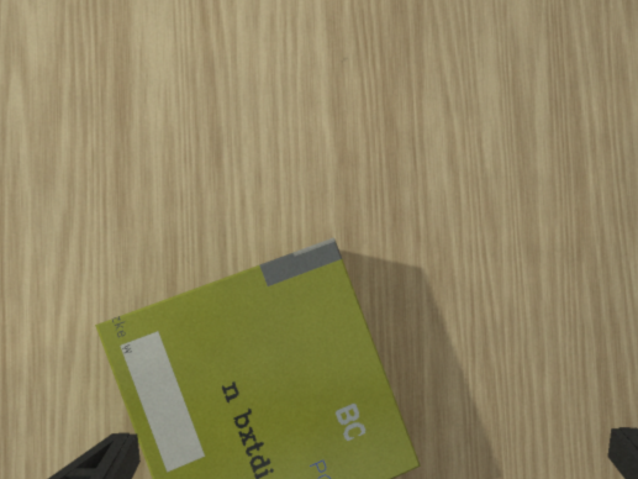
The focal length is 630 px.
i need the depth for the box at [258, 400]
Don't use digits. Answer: twenty centimetres
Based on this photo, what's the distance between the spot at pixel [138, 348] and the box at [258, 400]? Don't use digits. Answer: four centimetres
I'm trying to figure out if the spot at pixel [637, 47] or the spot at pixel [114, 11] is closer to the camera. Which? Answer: the spot at pixel [114, 11]
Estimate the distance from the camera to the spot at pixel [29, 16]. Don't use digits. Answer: twenty-three centimetres
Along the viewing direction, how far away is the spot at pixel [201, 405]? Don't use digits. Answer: twenty centimetres
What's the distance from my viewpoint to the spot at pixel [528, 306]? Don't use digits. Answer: twenty-five centimetres
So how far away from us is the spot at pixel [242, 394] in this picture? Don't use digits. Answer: twenty centimetres
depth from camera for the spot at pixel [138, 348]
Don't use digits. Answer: twenty centimetres
